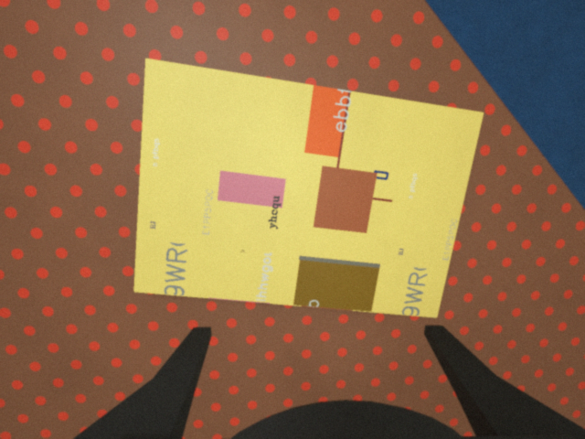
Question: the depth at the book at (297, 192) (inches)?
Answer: Approximately 9 in.

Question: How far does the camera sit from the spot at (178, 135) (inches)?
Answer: 9 in from the camera.

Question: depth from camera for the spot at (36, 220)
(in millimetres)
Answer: Maybe 241 mm.

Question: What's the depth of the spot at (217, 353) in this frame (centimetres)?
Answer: Its depth is about 27 cm.

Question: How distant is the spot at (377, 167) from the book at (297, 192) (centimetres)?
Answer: Roughly 6 cm.

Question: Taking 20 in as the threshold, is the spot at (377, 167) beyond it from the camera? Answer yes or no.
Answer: No.

